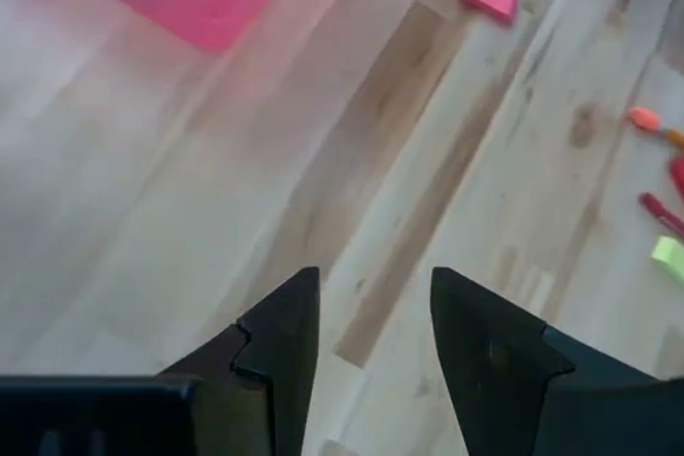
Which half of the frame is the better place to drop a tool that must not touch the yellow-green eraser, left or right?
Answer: Left
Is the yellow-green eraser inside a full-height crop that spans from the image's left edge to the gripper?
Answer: No
